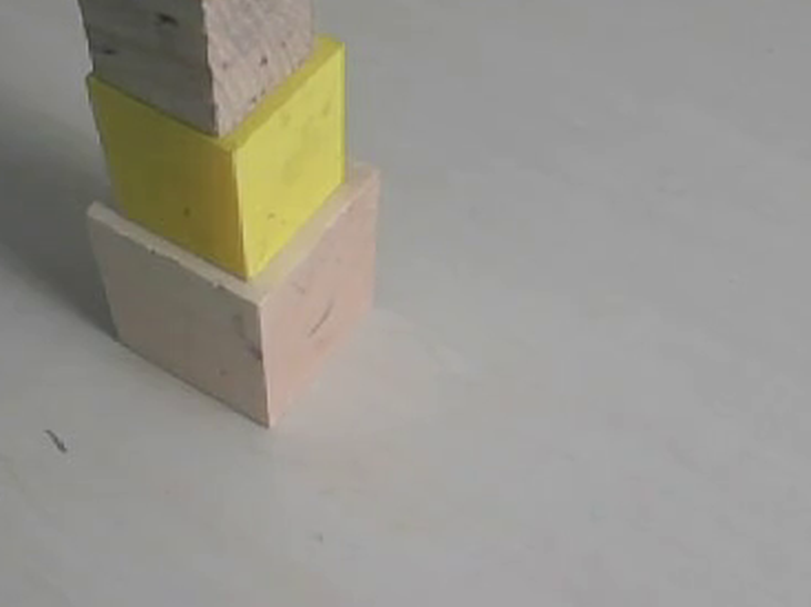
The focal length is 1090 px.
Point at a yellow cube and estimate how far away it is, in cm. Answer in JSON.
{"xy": [230, 197], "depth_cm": 34.8}
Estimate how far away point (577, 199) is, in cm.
51.0
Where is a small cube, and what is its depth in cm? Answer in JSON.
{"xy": [195, 43], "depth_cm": 30.5}
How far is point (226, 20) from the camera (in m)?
0.306
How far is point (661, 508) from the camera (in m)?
0.425
